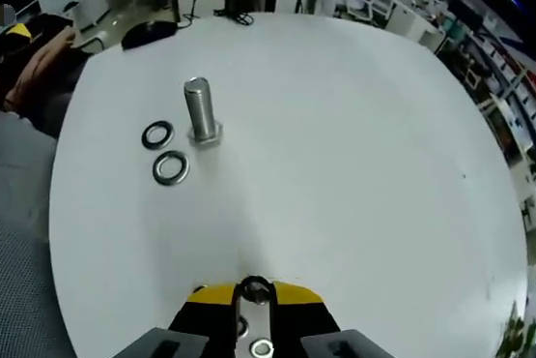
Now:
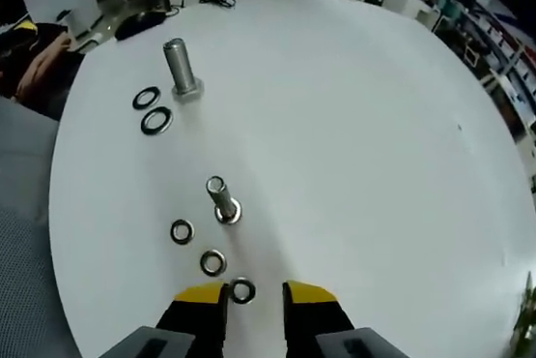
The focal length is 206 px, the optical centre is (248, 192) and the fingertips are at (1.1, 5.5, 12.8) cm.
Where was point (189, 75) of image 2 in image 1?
[210, 120]
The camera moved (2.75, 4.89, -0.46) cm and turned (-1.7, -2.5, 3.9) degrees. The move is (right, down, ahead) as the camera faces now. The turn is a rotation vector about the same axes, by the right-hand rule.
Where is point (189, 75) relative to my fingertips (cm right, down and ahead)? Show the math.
Match in image 1: (210, 120)
Lens distortion: too large to triangulate
Depth by eye ~ 16.7 cm
Right of the camera ~ -5.6 cm
Down from the camera ~ -11.1 cm
From the fingertips = (right, down, depth) - fingertips = (-5.6, -11.1, 16.7) - (1.1, 5.5, 12.8) = (-6.7, -16.6, 3.9) cm
Would closing now pinch that exact spot? no
